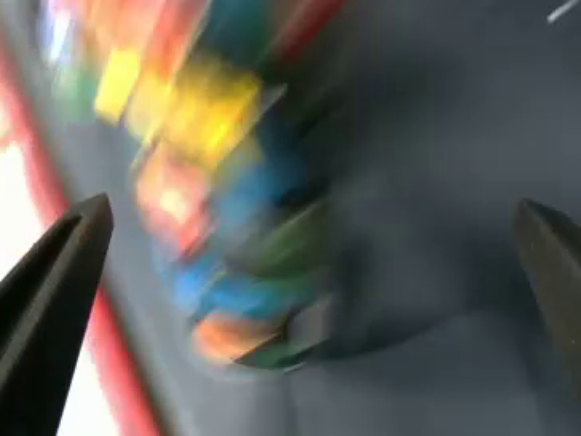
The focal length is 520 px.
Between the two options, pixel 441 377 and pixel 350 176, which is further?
pixel 350 176

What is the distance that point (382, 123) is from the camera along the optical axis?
314mm

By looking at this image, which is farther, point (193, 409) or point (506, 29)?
point (506, 29)

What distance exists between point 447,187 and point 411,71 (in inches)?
4.05

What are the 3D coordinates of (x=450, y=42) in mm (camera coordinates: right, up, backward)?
(109, 119, -362)

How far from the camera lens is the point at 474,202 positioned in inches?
10.70

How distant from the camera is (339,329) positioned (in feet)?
0.746

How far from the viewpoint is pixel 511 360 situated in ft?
0.713

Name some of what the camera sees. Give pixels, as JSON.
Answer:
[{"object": "blurred can", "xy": [233, 262]}]

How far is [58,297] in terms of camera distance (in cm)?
8.9

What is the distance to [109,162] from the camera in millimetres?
299

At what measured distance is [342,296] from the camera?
0.238m

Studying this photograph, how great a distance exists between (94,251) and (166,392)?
0.435 ft

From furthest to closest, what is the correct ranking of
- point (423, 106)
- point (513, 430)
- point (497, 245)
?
point (423, 106) > point (497, 245) > point (513, 430)

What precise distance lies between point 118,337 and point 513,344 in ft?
0.575

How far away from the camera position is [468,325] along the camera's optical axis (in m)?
0.227

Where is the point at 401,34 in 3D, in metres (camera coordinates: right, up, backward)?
(0.077, 0.128, -0.371)
